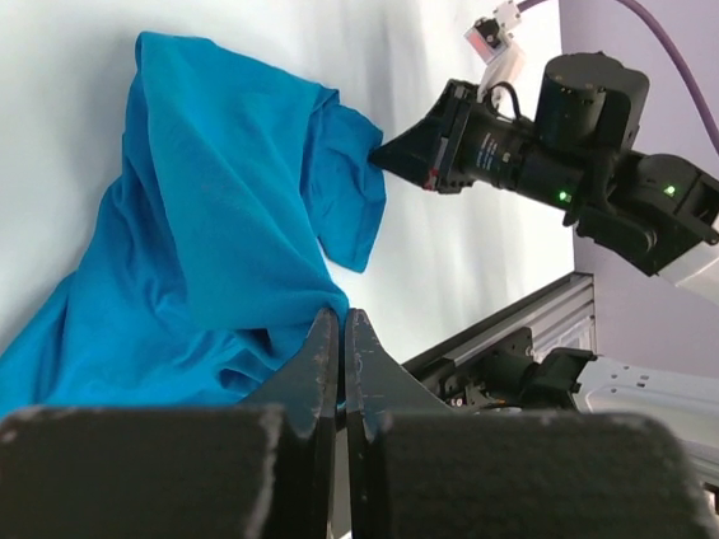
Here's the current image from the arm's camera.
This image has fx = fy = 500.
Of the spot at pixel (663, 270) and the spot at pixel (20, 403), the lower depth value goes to the spot at pixel (20, 403).
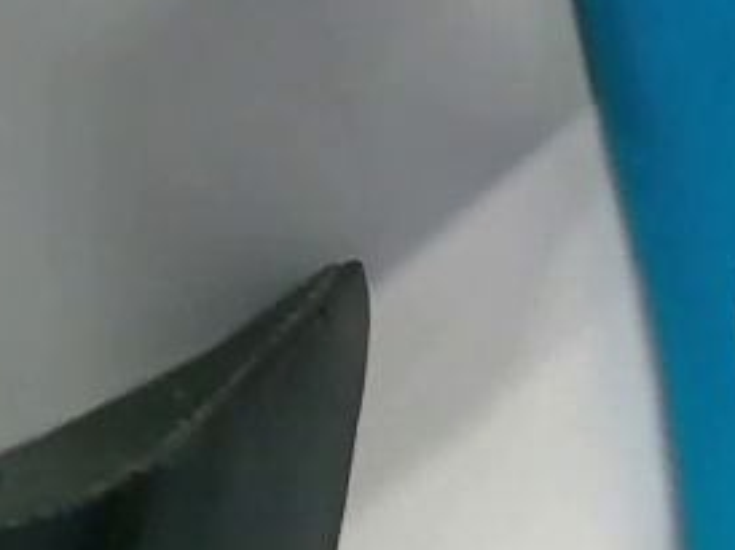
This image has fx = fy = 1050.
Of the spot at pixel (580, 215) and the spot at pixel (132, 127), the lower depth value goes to the spot at pixel (132, 127).
